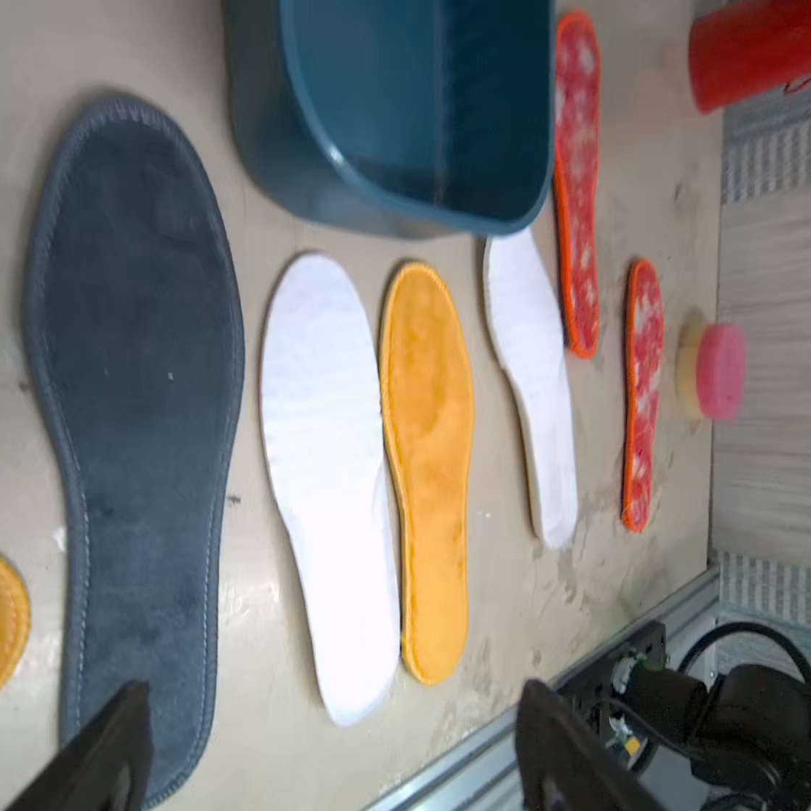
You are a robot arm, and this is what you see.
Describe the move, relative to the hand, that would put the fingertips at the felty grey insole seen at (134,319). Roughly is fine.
Left by 8 cm, up by 4 cm, forward by 12 cm.
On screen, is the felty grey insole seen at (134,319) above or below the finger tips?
Above.
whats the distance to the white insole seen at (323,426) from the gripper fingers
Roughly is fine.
~16 cm.
